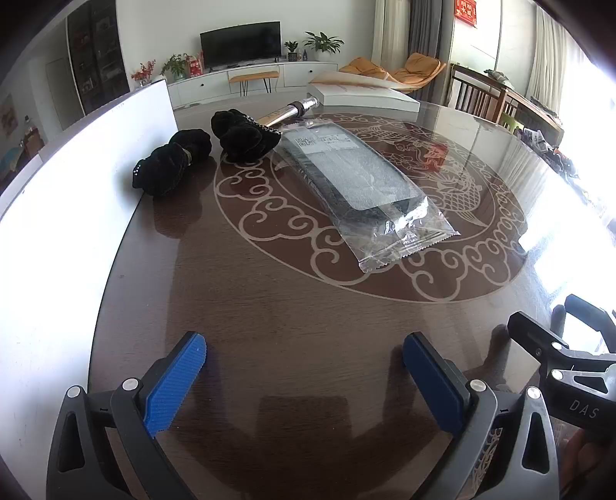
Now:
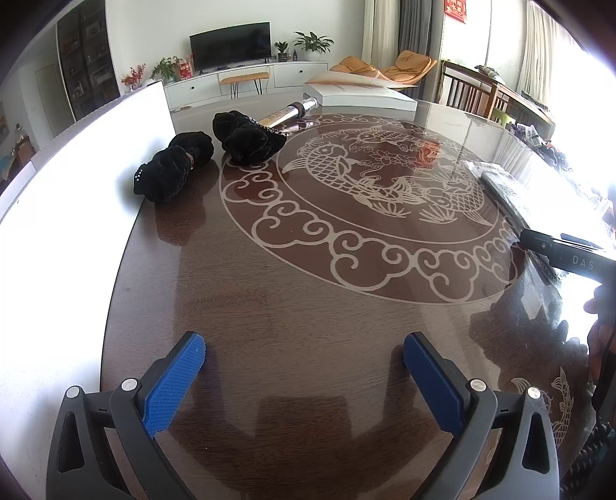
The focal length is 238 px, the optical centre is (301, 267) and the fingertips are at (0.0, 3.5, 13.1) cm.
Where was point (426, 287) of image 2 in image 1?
[408, 284]
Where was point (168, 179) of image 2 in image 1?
[164, 174]
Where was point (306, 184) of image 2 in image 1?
[297, 181]
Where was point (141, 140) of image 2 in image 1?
[141, 137]
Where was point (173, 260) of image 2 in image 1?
[169, 252]
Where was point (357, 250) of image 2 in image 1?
[339, 246]
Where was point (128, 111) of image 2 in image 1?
[131, 108]
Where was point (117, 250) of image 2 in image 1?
[114, 241]
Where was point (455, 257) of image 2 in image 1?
[442, 256]
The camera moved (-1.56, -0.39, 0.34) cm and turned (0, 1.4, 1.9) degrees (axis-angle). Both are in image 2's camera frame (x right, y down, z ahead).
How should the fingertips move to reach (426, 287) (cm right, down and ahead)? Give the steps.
Same point in image 1: (408, 284)
Lens distortion: too large to triangulate
Estimated depth ≈ 13.4 cm
Right of the camera ≈ 7.8 cm
Down from the camera ≈ 1.3 cm
Offset = (right, down, depth) − fingertips = (7.8, 1.3, 13.4) − (0.0, 3.5, 13.1) = (7.8, -2.2, 0.3) cm
Between the fingers? no
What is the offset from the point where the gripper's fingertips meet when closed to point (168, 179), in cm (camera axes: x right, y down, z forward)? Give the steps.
Same point in image 1: (164, 174)
Lens distortion: too large to triangulate
Estimated depth ≈ 16.2 cm
Right of the camera ≈ -10.9 cm
Down from the camera ≈ -7.2 cm
Offset = (right, down, depth) − fingertips = (-10.9, -7.2, 16.2) − (0.0, 3.5, 13.1) = (-10.9, -10.7, 3.1) cm
Between the fingers? no
